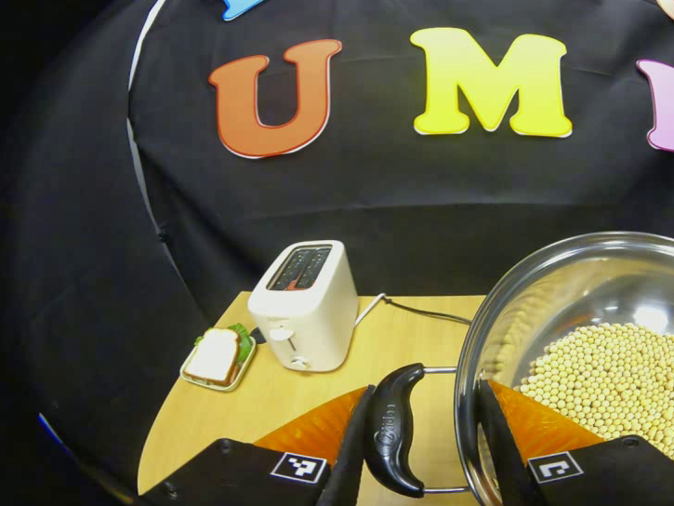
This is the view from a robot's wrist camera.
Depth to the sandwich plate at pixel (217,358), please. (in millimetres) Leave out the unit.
476
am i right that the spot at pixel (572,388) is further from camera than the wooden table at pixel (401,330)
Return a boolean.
false
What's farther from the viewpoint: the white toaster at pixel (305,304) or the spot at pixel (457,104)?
spot at pixel (457,104)
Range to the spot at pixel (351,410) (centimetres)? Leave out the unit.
11.7
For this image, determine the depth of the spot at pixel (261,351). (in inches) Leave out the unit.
20.8
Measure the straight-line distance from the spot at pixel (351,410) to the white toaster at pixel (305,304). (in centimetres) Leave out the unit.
28.4
